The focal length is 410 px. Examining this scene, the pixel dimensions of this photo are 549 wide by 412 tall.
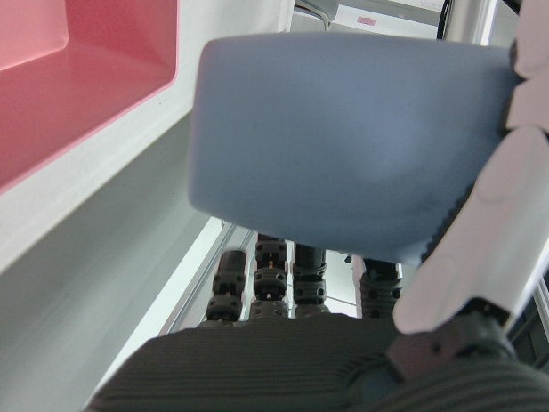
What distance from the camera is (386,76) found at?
0.328 feet

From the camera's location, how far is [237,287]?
0.182 metres

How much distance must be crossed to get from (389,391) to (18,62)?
1.176ft

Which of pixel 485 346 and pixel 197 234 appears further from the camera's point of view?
pixel 197 234

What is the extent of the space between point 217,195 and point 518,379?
8.4 centimetres

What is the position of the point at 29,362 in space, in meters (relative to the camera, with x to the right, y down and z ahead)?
(-0.260, 0.167, 0.438)

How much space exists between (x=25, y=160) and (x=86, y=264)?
0.987 ft

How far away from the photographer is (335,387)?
7.9 centimetres

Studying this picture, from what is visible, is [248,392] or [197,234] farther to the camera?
[197,234]

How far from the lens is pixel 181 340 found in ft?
0.313

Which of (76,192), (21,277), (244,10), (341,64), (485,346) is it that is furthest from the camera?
(244,10)

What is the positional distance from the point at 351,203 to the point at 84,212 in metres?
0.426

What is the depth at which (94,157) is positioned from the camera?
45.6 centimetres

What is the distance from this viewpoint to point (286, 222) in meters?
0.119

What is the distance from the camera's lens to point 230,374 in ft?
0.272

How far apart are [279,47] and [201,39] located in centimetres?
59.1

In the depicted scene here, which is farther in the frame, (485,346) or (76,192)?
(76,192)

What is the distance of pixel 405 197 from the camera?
10.5 cm

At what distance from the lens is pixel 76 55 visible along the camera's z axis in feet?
1.158

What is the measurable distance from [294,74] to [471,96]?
43mm

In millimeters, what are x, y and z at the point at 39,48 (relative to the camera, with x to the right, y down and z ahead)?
(-191, -128, 337)

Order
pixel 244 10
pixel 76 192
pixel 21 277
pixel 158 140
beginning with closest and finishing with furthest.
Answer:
pixel 21 277, pixel 76 192, pixel 158 140, pixel 244 10

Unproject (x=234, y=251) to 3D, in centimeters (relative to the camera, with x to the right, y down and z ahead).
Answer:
(-1.9, 2.2, 19.6)
